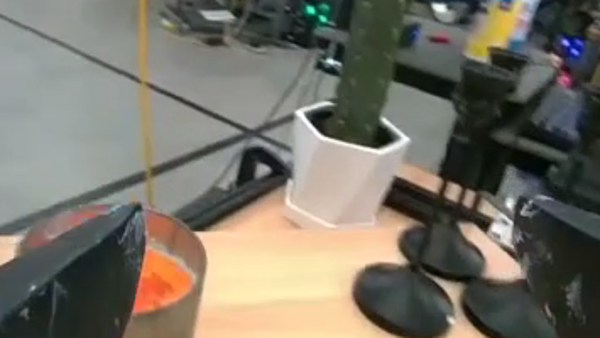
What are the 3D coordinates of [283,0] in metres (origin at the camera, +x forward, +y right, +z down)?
(4.582, -0.147, -1.439)

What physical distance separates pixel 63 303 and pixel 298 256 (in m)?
0.33

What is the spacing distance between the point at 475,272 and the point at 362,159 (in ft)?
0.81

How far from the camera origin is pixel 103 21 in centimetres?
425.9

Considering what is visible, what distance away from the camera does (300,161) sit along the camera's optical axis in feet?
2.27

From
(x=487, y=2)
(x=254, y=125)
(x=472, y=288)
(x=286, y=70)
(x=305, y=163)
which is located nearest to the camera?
(x=472, y=288)

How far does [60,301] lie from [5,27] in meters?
4.23

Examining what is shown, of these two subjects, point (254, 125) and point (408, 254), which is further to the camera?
point (254, 125)

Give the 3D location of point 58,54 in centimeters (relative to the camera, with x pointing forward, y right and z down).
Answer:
(340.0, -155.7, -73.3)

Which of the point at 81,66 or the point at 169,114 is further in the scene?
the point at 81,66

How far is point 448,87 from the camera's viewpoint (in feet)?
3.54

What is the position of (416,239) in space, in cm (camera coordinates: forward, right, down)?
(44.2, 9.1, 5.4)

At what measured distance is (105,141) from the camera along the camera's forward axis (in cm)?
254.4

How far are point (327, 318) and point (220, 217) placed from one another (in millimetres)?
359

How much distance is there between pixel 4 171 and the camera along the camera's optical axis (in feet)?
7.01

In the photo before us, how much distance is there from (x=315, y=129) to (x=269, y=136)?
2.29 metres

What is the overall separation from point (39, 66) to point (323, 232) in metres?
3.22

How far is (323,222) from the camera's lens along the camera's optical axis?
0.69 metres

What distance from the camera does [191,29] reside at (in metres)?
4.43

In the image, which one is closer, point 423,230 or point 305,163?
point 423,230

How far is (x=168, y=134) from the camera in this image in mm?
2750

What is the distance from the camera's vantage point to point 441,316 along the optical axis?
1.189 feet

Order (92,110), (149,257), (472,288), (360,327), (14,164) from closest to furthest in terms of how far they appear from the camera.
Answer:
(149,257) < (360,327) < (472,288) < (14,164) < (92,110)
